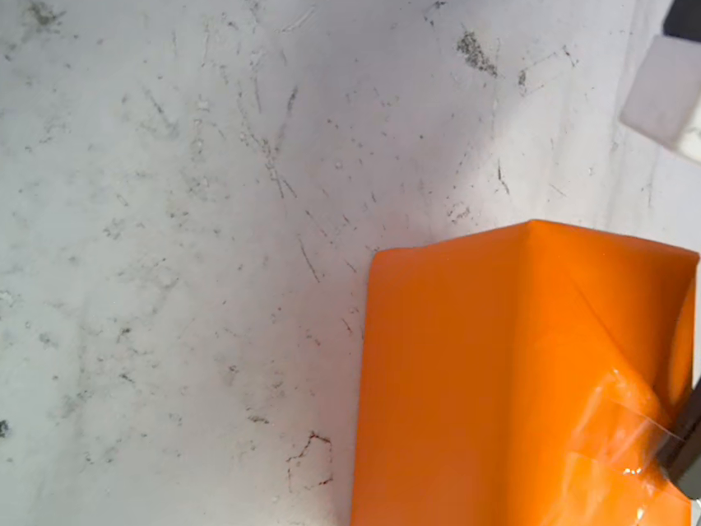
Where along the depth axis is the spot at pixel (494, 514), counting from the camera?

15.5 centimeters

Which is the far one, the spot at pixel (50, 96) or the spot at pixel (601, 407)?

The spot at pixel (50, 96)

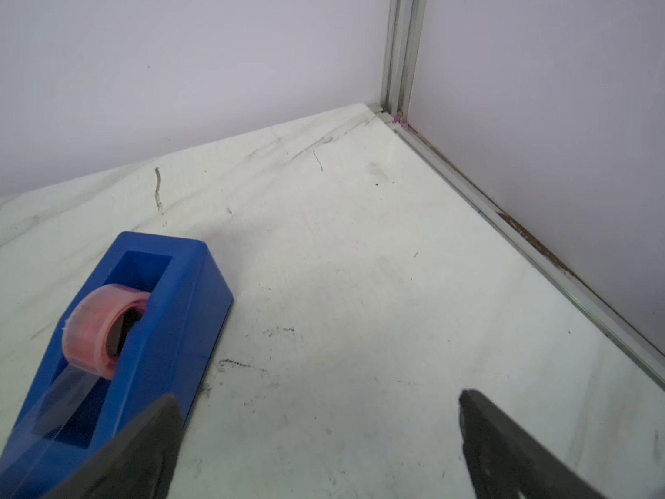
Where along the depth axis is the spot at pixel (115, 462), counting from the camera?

6.6 centimeters

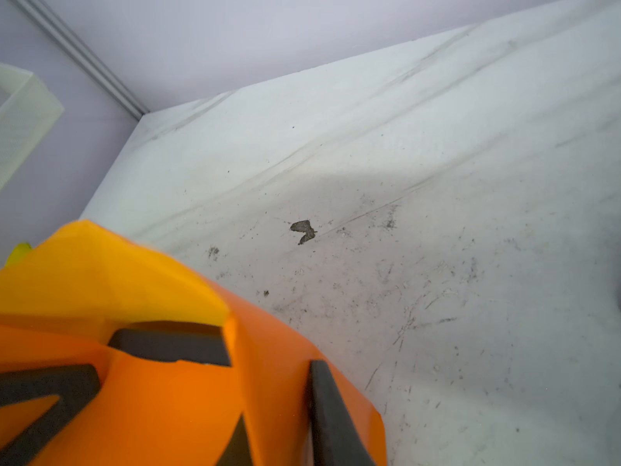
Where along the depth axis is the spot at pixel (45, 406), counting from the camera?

11.7 centimeters

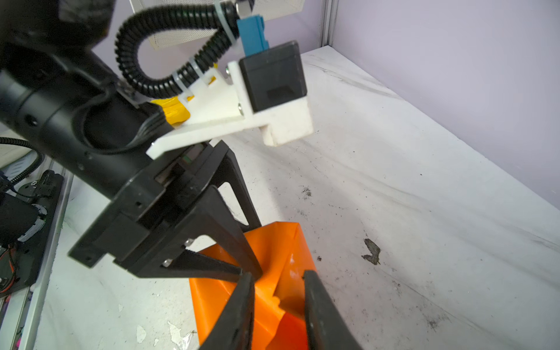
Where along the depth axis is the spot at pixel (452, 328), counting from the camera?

22.0 centimeters

